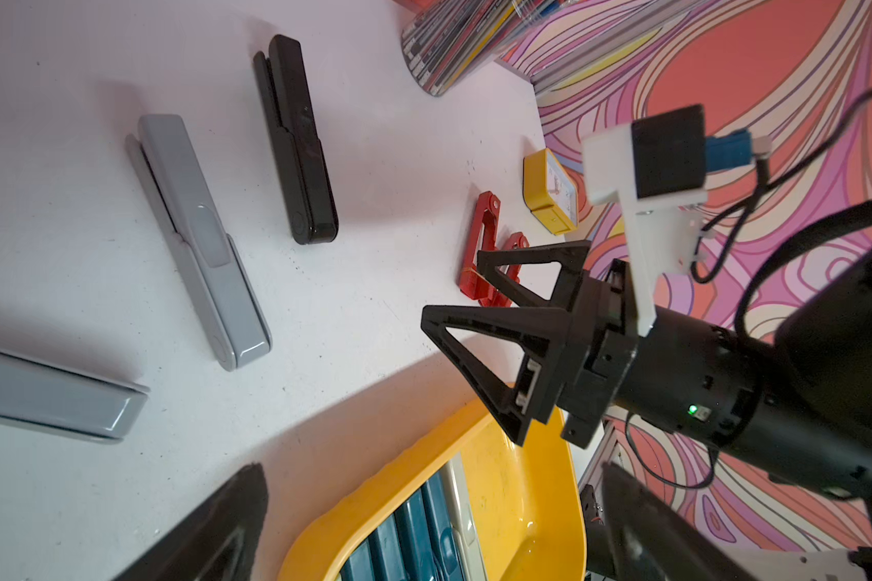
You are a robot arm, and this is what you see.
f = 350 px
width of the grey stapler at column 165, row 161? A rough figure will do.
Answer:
3 centimeters.
